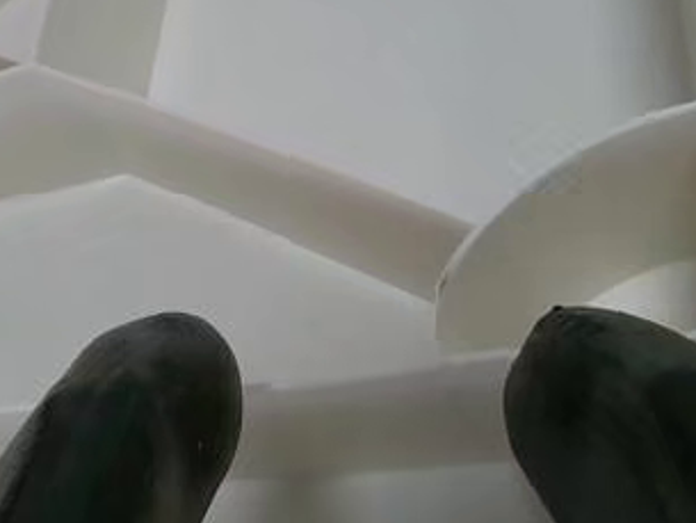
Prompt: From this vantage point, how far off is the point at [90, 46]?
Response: 6.9in

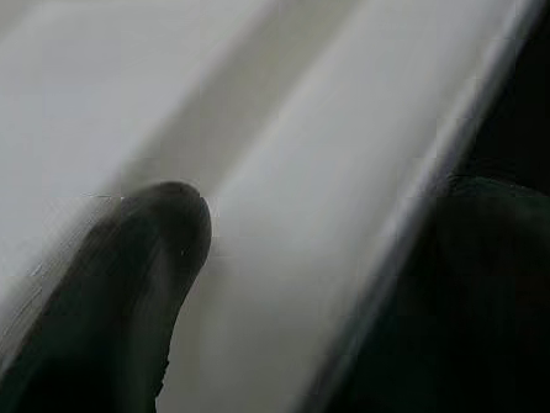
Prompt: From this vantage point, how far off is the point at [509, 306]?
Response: 2.9in

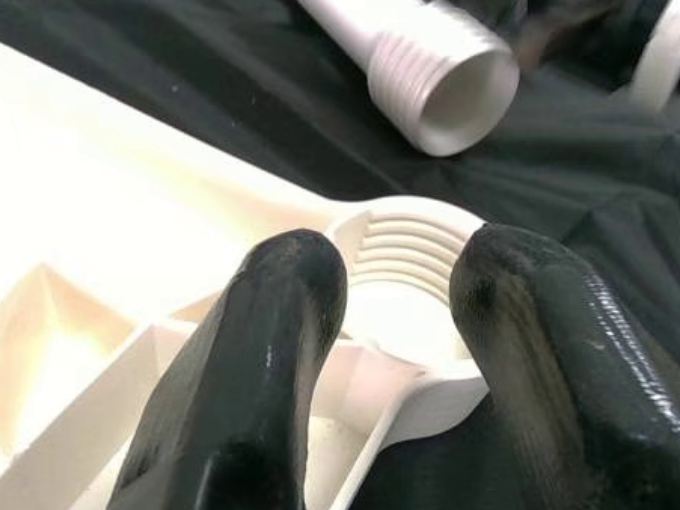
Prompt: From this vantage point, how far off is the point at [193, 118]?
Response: 7.8in

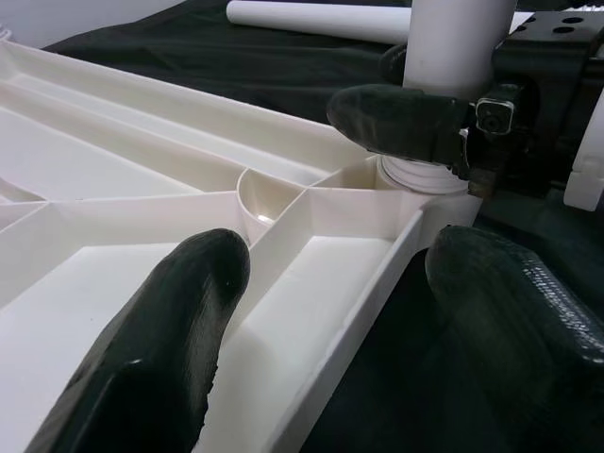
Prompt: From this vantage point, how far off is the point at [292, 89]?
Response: 12.2in

